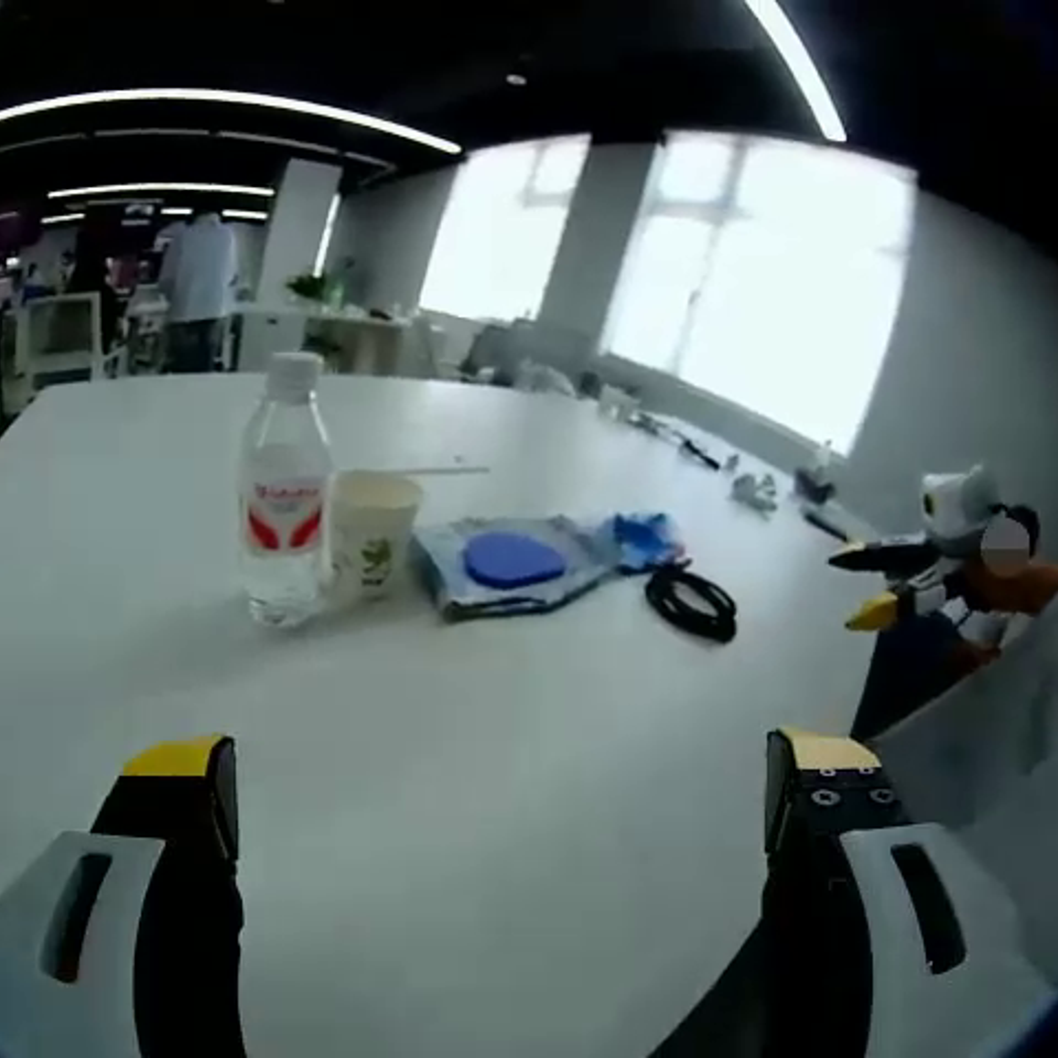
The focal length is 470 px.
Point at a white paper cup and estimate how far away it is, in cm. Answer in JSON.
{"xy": [375, 527], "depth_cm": 31.1}
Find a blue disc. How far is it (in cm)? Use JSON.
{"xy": [501, 560], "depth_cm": 42.2}
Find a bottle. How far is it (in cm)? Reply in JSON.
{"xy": [287, 463], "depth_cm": 24.0}
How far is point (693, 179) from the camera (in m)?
2.06
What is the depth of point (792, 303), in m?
1.86
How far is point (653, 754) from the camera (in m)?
0.27
